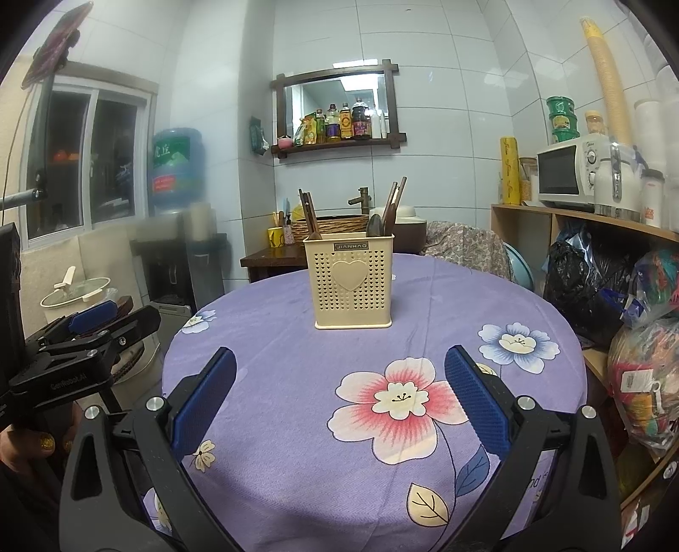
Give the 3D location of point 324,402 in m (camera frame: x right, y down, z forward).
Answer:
(-0.017, 0.145, 0.271)

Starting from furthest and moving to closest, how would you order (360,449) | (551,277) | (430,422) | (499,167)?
(499,167) → (551,277) → (430,422) → (360,449)

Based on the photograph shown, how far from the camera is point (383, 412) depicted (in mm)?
249

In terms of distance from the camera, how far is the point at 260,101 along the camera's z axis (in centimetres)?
121.2

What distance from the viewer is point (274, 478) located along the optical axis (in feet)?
0.556

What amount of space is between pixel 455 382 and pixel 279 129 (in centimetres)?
164.4

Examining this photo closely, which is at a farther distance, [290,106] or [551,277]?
[290,106]

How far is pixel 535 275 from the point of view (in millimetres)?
1089

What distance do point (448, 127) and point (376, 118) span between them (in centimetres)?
42.3

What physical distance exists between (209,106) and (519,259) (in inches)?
68.24

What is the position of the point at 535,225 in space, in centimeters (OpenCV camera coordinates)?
(103.0, -25.8, 107.6)

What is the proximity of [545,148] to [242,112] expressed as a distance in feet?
4.716

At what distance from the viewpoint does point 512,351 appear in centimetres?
31.4

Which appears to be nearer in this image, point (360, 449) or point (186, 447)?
point (186, 447)

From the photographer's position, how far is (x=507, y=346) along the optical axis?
1.079 feet

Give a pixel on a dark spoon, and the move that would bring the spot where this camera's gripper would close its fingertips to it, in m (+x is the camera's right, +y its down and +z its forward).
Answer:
[374,224], offset (0.053, -0.114, 0.272)

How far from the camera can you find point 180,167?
3.105 ft

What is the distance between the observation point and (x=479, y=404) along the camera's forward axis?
77mm
